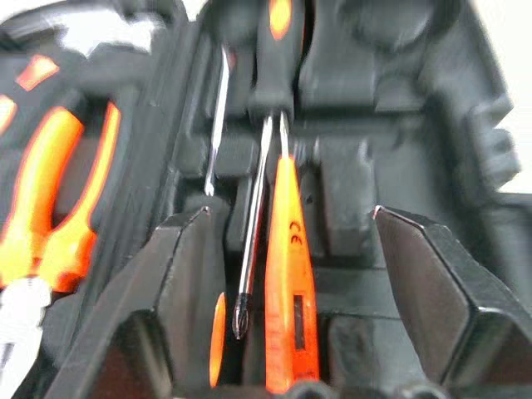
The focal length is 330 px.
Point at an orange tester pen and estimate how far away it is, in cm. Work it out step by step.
Location: (287, 283)
Edges: (266, 258), (310, 257)
Apparent size = √((310 - 266)² + (258 - 257)²) = 44 px
Physical size ≈ 1.5 cm
Distance = focal length · physical size / apparent size = 330 · 1.5 / 44 = 11.2 cm
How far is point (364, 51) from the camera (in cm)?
15.5
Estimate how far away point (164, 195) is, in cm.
13.8
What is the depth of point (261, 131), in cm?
15.4
